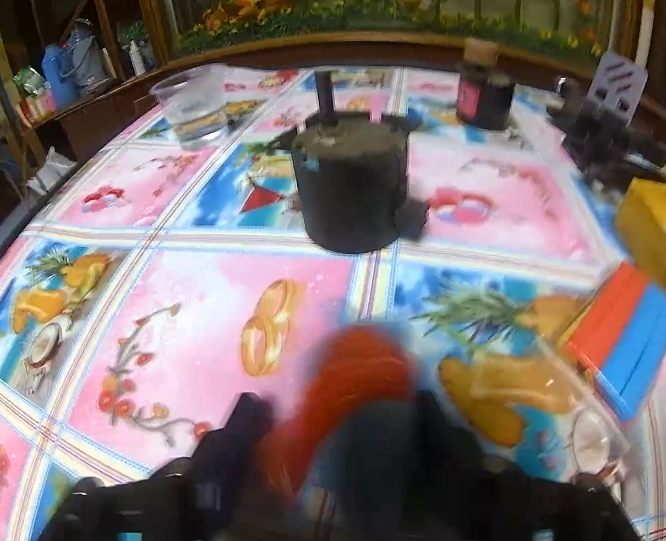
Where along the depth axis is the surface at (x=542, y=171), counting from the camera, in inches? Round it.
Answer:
9 inches.
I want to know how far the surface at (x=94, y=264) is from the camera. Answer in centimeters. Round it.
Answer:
20 centimeters.
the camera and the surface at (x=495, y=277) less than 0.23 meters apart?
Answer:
Yes.
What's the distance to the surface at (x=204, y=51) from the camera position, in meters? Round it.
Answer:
1.08 meters.
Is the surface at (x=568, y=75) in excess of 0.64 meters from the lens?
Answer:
Yes.
